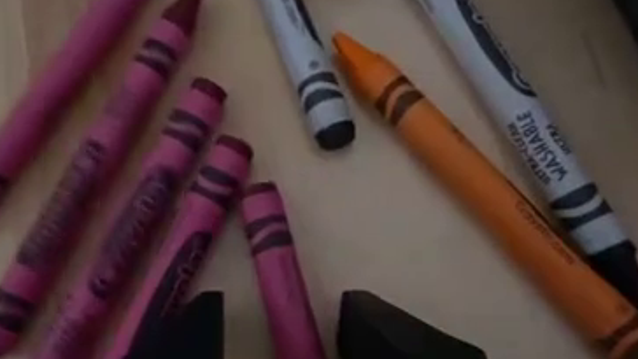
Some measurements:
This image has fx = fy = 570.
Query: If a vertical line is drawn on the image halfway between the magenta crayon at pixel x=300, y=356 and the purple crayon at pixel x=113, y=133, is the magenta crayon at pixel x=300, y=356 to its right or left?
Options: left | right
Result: right
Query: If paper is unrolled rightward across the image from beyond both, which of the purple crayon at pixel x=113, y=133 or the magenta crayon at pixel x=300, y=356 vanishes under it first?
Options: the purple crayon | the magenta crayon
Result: the purple crayon
